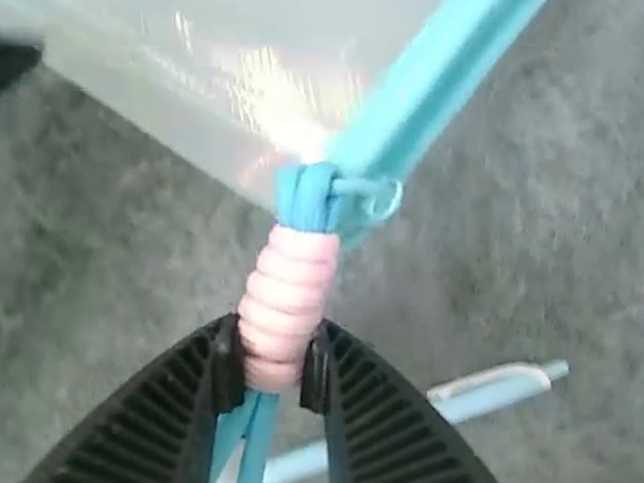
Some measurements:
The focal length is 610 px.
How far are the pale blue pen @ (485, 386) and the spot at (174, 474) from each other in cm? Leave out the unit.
18.3

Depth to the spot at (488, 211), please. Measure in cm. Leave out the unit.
25.1

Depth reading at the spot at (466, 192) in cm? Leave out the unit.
25.0

